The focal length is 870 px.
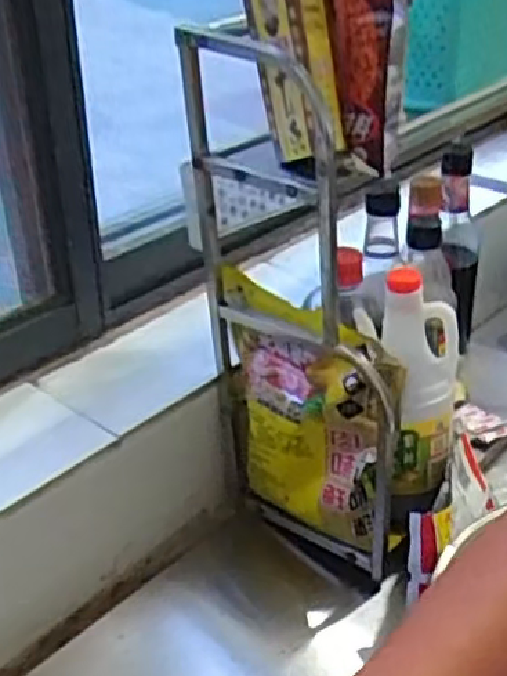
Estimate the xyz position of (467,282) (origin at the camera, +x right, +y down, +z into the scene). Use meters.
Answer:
(0.222, -0.054, 0.914)

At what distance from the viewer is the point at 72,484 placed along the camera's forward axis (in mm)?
681

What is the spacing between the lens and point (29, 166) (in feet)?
2.370

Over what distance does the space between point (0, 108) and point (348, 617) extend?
1.533 ft

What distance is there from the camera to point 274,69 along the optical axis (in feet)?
2.047

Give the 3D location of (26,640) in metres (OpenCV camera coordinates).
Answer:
(-0.183, 0.244, 0.694)

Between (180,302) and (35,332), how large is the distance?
15.1cm

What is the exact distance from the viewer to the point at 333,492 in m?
0.718

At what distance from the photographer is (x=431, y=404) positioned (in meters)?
0.718

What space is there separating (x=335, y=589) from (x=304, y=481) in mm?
105

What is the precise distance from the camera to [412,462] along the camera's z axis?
0.734 meters

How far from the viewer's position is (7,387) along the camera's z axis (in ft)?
2.455

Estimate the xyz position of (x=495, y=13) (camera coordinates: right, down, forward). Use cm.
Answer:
(20.7, -26.8, 78.7)

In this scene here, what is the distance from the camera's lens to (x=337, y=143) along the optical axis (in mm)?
626

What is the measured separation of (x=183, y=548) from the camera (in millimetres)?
806

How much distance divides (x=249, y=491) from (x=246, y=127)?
0.320 m

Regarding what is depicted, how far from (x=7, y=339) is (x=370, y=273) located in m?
0.355

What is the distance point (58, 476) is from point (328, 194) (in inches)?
11.23
